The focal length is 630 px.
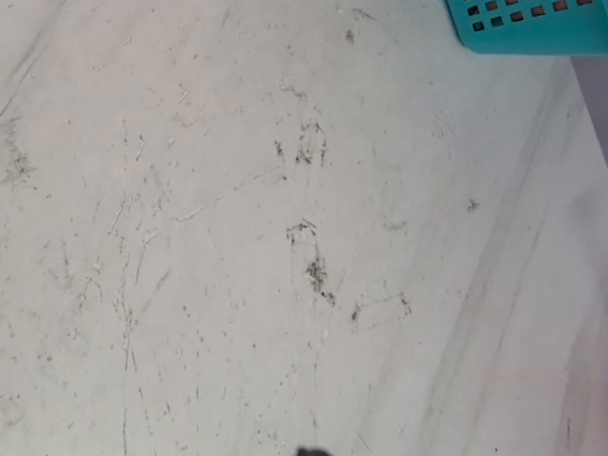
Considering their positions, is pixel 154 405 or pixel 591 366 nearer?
pixel 154 405

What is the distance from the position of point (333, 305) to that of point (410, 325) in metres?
0.066

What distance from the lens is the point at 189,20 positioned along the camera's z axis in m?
0.322

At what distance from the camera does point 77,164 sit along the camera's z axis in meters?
0.272

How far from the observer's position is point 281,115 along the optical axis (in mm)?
367

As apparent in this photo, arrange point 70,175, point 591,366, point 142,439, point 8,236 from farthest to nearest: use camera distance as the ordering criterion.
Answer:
point 591,366, point 142,439, point 70,175, point 8,236

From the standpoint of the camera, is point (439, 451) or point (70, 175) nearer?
point (70, 175)

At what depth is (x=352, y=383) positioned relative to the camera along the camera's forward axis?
0.395 metres

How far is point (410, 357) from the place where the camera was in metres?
0.433

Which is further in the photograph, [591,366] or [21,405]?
[591,366]

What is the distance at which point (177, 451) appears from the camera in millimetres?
307

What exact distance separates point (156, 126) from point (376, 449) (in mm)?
213

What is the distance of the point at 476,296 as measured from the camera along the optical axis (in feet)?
1.593

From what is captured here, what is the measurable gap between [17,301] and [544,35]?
352 mm

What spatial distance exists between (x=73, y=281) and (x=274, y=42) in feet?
0.577

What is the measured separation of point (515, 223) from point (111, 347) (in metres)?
0.336

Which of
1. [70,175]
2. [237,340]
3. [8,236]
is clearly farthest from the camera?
[237,340]

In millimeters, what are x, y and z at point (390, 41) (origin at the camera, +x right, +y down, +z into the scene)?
(52, -114, 442)

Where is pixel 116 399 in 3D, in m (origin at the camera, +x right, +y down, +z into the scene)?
(-0.083, 0.072, 0.284)

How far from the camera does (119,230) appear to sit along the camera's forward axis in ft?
0.941

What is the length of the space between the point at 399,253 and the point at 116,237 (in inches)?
7.87

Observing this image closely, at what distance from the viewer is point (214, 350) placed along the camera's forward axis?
0.325 metres

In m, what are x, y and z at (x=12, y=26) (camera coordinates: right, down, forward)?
(-0.124, -0.081, 0.249)
